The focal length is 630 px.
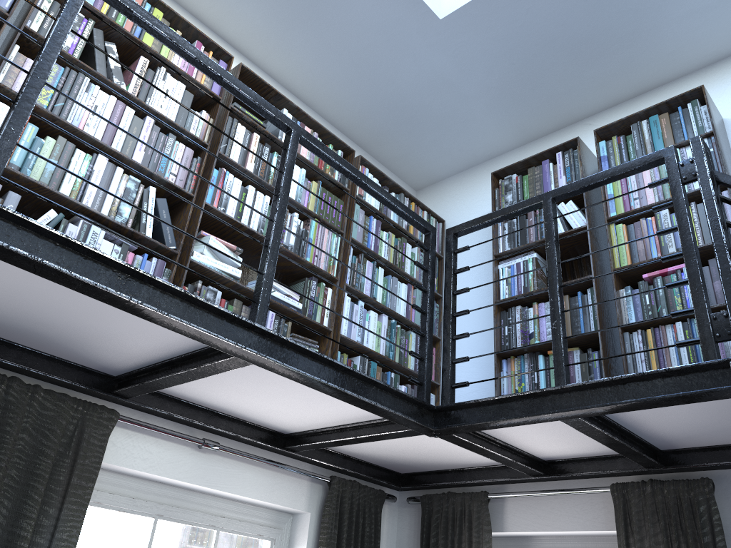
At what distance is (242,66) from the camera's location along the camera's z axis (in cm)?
321

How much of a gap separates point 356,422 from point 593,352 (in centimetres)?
113

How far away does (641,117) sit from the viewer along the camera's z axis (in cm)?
327

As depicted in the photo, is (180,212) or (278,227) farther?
(180,212)

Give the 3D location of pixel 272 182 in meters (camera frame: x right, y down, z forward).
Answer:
(-0.46, -0.33, 3.15)

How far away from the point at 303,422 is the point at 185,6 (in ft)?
7.44

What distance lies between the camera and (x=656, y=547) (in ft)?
8.21

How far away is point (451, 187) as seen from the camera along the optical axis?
4412 mm

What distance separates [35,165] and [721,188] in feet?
9.25

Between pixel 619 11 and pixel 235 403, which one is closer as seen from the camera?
pixel 235 403

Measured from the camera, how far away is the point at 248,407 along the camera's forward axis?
8.71 ft

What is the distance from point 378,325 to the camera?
3460mm

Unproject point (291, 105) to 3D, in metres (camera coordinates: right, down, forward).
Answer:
(-0.40, -0.78, 3.42)

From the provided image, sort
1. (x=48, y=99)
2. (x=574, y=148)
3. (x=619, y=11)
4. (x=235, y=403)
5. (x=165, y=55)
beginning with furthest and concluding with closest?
(x=574, y=148), (x=619, y=11), (x=165, y=55), (x=235, y=403), (x=48, y=99)

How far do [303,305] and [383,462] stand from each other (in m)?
0.96

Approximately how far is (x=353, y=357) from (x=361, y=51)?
5.58ft

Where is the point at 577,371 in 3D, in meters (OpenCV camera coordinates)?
(0.98, 0.56, 2.91)

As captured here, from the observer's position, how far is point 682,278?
2.76m

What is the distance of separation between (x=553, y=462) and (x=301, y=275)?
1525 millimetres

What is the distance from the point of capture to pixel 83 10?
2.63m

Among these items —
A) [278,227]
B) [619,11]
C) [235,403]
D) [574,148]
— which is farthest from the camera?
[574,148]

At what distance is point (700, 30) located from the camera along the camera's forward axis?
10.6 ft

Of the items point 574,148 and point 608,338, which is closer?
point 608,338
